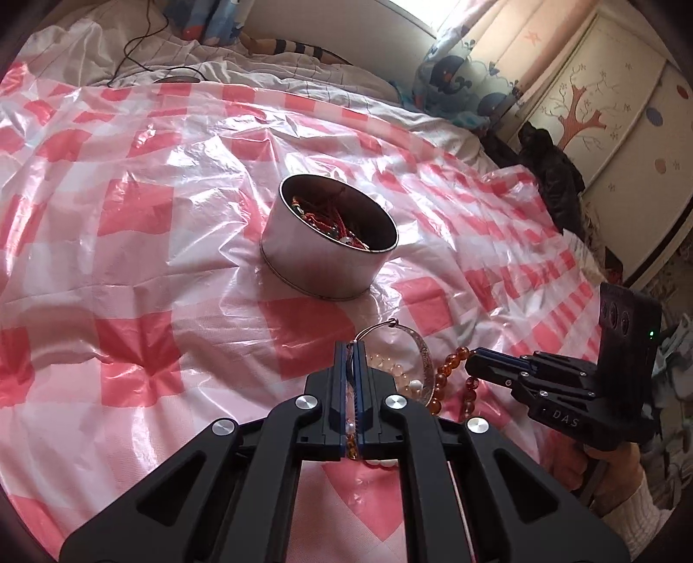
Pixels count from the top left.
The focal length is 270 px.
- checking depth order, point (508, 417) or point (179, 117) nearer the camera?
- point (508, 417)
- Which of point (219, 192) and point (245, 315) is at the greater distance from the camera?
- point (219, 192)
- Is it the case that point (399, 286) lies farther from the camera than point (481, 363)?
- yes
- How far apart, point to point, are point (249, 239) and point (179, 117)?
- 22.8 cm
